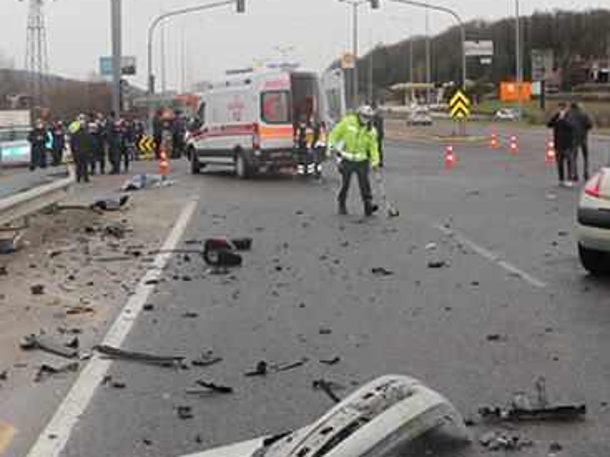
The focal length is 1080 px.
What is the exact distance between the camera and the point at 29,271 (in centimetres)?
1117

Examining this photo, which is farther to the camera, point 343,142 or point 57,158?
point 57,158

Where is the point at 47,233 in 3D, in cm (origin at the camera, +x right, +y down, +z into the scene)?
(-352, 7, 1458)

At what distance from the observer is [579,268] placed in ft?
35.8

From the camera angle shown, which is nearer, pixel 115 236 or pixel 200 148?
pixel 115 236

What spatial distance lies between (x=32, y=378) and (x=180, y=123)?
34.5 meters

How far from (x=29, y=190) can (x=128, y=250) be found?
2369mm

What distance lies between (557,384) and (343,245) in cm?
704

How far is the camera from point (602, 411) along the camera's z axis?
5692mm

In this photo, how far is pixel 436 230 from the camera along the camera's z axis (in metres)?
14.7

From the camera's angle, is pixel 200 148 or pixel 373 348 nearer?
pixel 373 348

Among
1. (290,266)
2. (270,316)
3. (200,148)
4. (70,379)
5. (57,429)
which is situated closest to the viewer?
(57,429)

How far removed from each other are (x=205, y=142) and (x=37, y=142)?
16.2 ft

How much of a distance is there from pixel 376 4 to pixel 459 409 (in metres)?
45.1

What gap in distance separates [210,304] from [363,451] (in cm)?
464

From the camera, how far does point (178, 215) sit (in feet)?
57.7

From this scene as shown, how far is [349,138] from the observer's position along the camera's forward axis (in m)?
16.7

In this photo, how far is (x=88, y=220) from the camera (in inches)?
650

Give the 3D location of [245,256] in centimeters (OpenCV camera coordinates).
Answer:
(-68, 32, 1219)

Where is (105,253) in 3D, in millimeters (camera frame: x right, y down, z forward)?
(-2372, 296, 12711)

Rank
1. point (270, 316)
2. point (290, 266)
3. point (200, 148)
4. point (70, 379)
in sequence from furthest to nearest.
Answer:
1. point (200, 148)
2. point (290, 266)
3. point (270, 316)
4. point (70, 379)

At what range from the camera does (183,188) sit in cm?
2399

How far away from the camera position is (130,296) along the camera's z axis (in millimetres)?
9607
